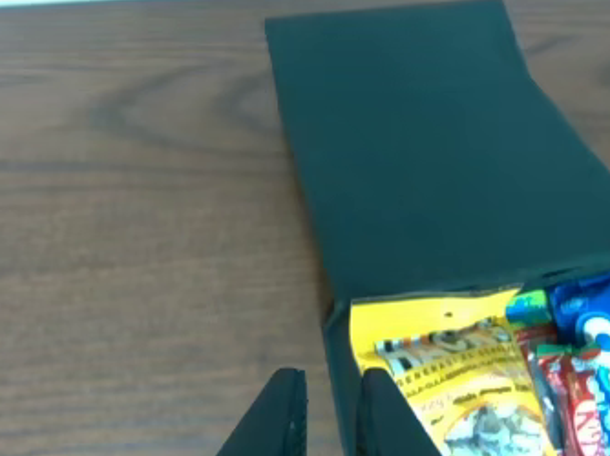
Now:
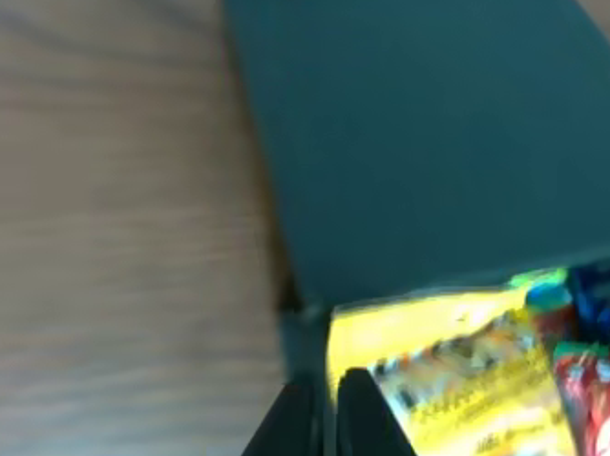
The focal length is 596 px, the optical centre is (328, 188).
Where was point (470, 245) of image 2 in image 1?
[450, 262]
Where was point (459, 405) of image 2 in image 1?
[442, 370]
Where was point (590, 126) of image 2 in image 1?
[547, 183]
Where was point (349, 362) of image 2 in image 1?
[365, 343]
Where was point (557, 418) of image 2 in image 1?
[524, 388]
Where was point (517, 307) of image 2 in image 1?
[499, 315]
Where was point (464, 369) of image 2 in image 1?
[450, 349]
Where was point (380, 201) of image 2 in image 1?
[387, 235]
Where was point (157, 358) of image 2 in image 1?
[235, 361]
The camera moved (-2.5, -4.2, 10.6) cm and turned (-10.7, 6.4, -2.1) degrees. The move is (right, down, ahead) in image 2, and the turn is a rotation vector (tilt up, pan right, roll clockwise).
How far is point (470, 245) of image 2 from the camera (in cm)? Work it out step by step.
Match in image 1: (450, 262)
Lens distortion: small
Without the rotation = (450, 262) rotated by (10.7, -6.4, 2.1) degrees = (381, 153)
Shift in y = 153 − 245 = -92 px
Pixels from centre = 153 − 188 = -35 px
Depth = (focal length × move down − pixels from centre × move ahead) / shift = (596 × (-4.2) − (-35) × 10.6) / (-92) = (-2503.2 − (-371)) / (-92) = -2132.2 / (-92) = 23.2 cm
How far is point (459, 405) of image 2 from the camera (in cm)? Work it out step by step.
Match in image 1: (442, 370)
Lens distortion: small
Without the rotation = (442, 370) rotated by (10.7, -6.4, 2.1) degrees = (367, 254)
Shift in y = 254 − 405 = -151 px
Pixels from centre = 254 − 188 = 66 px
Depth = (focal length × move down − pixels from centre × move ahead) / shift = (596 × (-4.2) − 66 × 10.6) / (-151) = (-2503.2 − 699.6) / (-151) = -3202.8 / (-151) = 21.2 cm
